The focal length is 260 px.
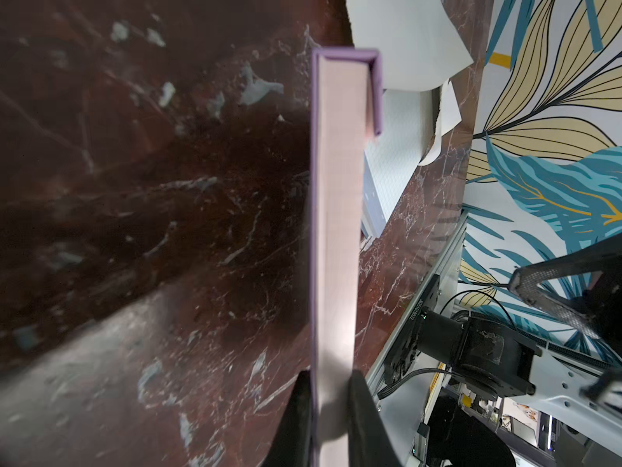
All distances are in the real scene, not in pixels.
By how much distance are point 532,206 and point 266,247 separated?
1.969 feet

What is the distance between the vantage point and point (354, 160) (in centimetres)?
6.9

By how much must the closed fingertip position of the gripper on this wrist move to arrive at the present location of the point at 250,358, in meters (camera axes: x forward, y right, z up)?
(0.061, -0.042, -0.018)

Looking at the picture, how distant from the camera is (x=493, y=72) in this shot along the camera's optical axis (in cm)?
45.2

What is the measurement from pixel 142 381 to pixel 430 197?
0.35 meters

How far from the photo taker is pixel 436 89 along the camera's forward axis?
9.06 inches

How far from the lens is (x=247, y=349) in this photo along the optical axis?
0.502 ft

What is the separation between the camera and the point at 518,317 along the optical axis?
2.065 ft

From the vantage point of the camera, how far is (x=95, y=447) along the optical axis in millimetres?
105

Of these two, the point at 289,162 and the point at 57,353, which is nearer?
the point at 57,353

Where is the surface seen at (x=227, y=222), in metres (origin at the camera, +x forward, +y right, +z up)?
(0.123, -0.038, 0.005)

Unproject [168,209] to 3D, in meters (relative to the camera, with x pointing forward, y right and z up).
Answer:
(0.103, -0.054, 0.009)

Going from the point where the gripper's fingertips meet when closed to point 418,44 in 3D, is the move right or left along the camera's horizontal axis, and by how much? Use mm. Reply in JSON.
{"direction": "right", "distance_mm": 68}

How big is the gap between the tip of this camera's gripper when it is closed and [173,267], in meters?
0.07

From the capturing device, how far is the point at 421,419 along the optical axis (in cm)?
72.8

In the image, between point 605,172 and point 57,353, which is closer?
point 57,353

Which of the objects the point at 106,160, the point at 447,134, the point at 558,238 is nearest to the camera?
the point at 106,160

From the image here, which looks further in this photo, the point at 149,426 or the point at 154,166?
the point at 149,426

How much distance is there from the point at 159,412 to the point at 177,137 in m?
0.11

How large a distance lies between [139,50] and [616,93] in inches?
23.88

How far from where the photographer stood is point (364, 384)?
0.08 meters

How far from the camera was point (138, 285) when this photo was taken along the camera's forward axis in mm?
102

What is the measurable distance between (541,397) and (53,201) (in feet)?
1.48

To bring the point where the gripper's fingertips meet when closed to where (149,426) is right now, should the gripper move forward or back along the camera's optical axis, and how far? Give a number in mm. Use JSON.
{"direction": "forward", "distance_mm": 24}

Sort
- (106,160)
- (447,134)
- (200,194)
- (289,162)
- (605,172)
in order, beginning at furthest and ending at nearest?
(605,172)
(447,134)
(289,162)
(200,194)
(106,160)

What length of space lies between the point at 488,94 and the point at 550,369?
1.448 ft

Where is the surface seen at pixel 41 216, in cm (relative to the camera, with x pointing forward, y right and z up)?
(7.9, -7.5, 0.4)
